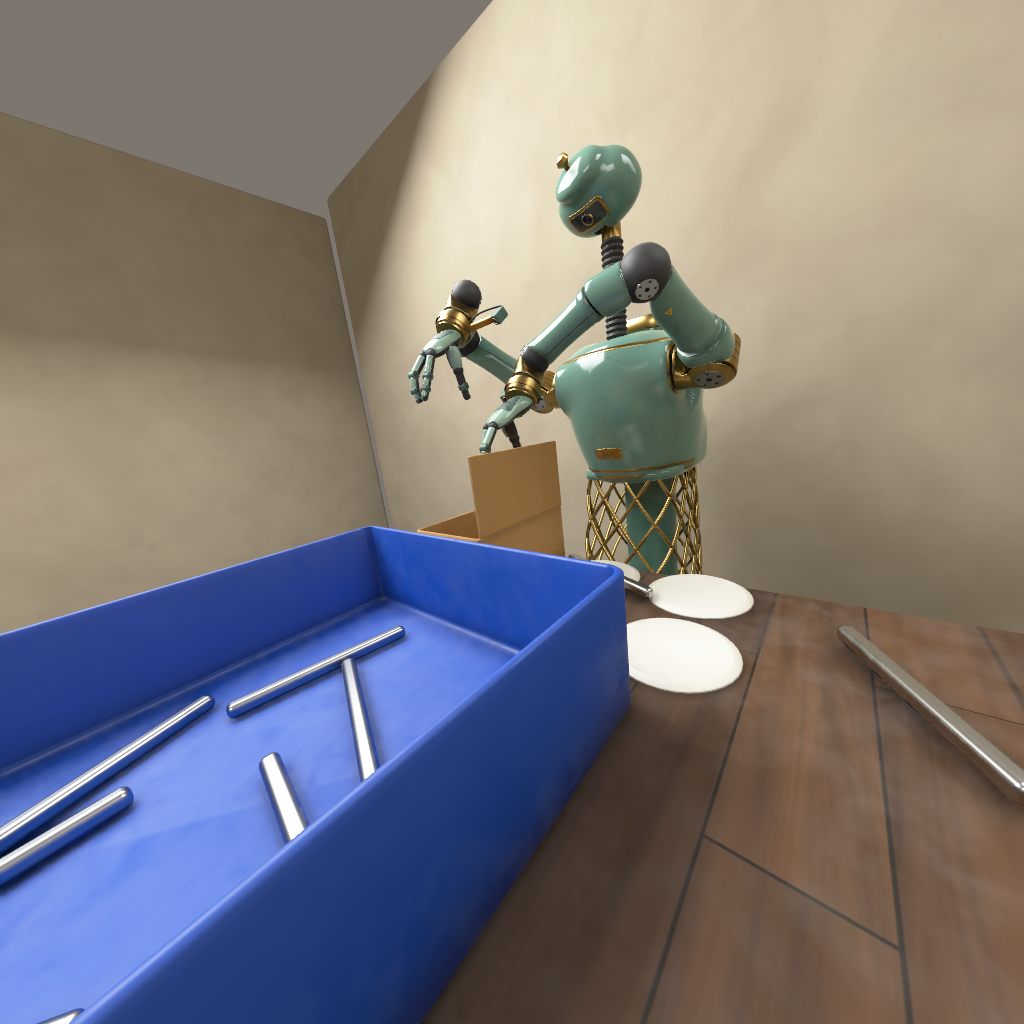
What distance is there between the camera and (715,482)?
110.8 centimetres

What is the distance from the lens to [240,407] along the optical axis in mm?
1934

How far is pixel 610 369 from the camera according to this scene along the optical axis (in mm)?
704

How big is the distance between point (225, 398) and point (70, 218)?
0.789m

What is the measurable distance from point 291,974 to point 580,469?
135.8 cm

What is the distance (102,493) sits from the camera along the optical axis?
158.6 cm

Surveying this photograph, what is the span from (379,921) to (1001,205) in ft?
4.349

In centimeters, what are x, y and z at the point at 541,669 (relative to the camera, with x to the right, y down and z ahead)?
(1.9, 9.9, 23.0)

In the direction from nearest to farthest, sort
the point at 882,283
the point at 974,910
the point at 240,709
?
the point at 974,910 → the point at 240,709 → the point at 882,283

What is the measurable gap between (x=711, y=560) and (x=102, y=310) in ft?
8.581

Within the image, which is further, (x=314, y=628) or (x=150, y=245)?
(x=150, y=245)

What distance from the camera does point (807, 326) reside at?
0.891m

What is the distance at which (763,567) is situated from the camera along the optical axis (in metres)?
1.081

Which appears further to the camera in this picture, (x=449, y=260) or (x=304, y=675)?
(x=449, y=260)

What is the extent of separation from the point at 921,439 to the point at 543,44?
1.538 metres

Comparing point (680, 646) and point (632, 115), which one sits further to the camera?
point (632, 115)

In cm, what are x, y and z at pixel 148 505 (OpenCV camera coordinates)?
(-168.4, -3.0, 169.5)

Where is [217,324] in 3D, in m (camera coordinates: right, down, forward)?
(-1.484, -0.945, 1.844)

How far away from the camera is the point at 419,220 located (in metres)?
1.620

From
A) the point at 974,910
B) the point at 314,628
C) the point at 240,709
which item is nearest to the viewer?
the point at 974,910

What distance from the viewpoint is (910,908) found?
19.4cm

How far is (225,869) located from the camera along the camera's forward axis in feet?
0.799

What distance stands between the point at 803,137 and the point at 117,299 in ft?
8.157
